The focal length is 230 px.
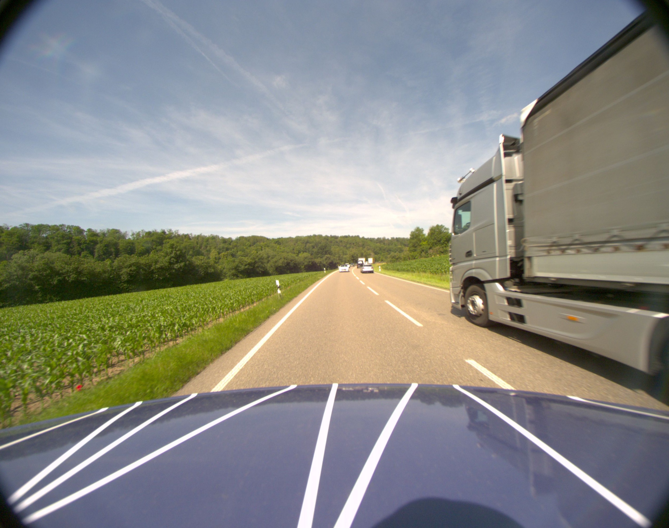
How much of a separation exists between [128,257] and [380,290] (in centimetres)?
6424

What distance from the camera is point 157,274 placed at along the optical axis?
5877 centimetres

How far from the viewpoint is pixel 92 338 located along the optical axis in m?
7.41

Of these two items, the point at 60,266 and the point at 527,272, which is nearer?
the point at 527,272

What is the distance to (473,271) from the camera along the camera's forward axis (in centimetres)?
1671

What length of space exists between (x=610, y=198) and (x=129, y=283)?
73.8 meters

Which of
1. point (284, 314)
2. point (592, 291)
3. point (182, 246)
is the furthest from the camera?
point (182, 246)

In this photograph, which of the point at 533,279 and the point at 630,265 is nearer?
the point at 630,265

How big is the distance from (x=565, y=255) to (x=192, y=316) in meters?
12.0

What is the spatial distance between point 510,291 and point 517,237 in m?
0.98

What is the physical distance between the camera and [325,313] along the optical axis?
8.05 meters

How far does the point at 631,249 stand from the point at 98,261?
73016mm

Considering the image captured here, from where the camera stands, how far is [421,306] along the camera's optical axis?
8892 mm

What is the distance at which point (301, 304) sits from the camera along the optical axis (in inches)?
404

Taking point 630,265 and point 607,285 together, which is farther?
point 630,265

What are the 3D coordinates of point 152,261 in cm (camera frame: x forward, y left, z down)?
(5833, 4543, -128)

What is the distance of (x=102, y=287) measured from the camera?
5074cm

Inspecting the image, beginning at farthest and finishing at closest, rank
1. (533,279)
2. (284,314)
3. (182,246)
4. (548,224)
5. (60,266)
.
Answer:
(182,246) → (60,266) → (284,314) → (533,279) → (548,224)

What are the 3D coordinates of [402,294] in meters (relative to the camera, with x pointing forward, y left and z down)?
(12.10, -3.42, 1.42)

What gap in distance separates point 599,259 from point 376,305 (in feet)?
22.3

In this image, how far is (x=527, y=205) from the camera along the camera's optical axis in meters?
3.88

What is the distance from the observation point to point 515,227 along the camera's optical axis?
13.5ft

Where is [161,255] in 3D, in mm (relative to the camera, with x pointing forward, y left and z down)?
(59653, 44227, -2701)
